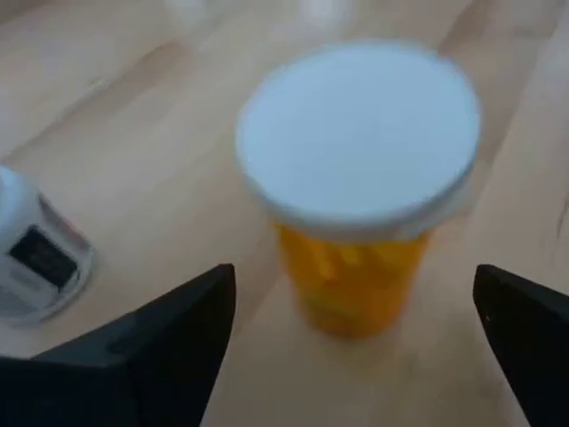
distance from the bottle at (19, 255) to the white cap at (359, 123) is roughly 10.2 cm
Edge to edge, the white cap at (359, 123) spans 4.3 cm.
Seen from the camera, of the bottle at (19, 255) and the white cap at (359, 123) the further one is the bottle.
